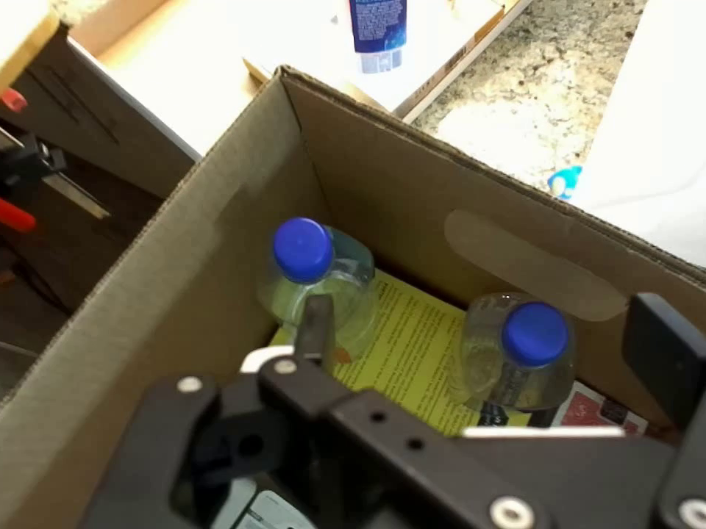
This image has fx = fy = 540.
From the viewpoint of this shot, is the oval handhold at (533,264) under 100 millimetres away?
no
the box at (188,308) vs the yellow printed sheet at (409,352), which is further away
the yellow printed sheet
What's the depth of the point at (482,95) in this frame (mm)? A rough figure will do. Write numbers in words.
five hundred fifty-eight millimetres
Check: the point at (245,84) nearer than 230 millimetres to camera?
no
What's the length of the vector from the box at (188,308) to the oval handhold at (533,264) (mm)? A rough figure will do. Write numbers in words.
one hundred ninety-six millimetres
